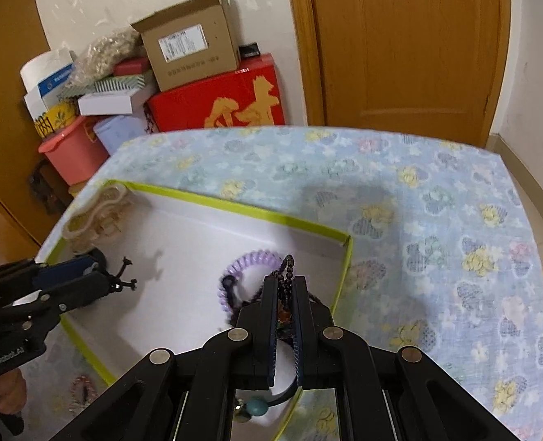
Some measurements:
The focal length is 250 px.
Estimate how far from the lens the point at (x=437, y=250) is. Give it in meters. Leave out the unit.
0.159
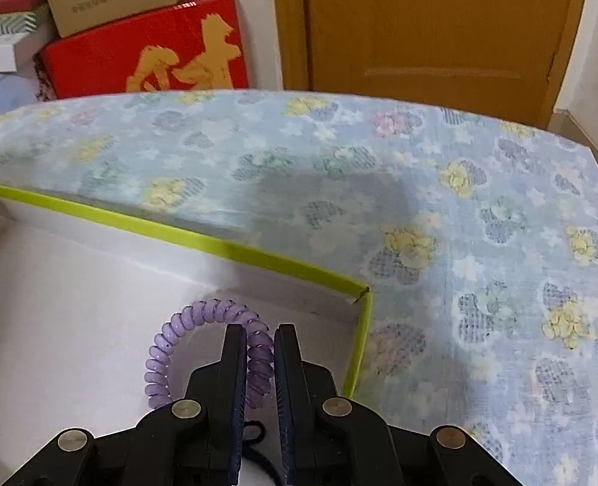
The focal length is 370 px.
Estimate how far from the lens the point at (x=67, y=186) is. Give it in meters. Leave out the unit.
0.210
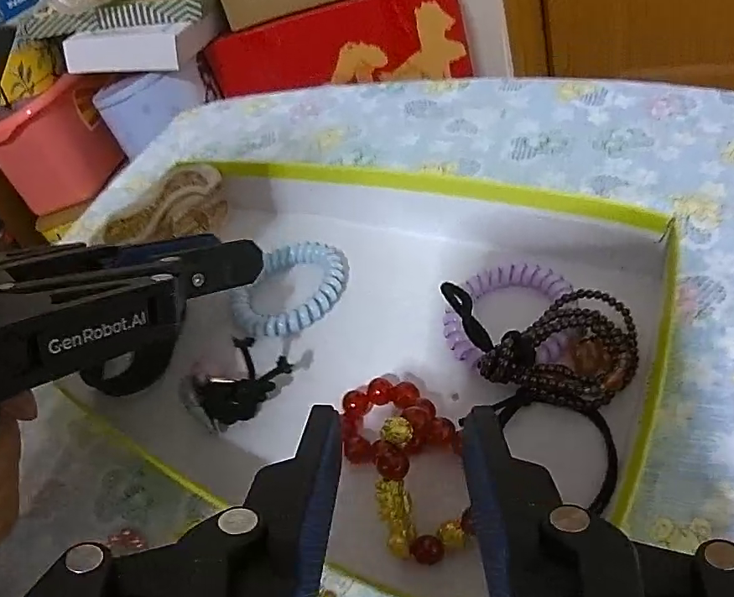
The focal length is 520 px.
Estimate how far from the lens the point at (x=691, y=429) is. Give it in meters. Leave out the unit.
0.143
